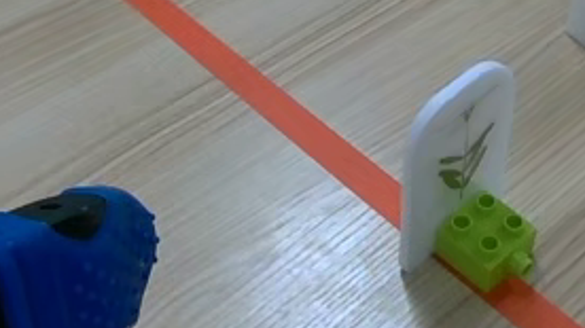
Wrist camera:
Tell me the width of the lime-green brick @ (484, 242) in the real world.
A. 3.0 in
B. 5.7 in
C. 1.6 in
C
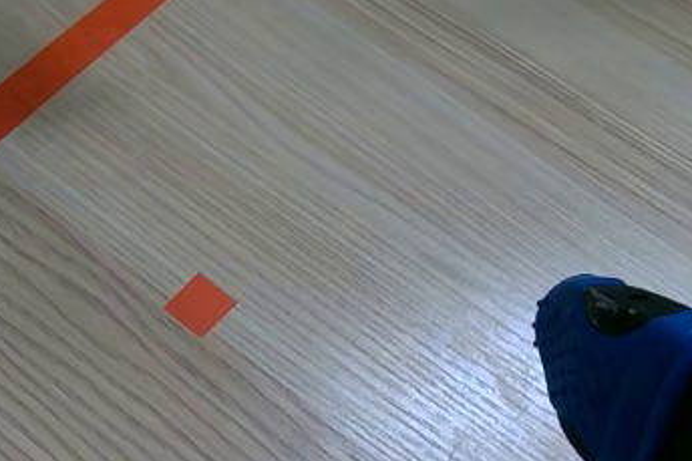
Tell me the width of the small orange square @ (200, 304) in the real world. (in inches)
0.8 in
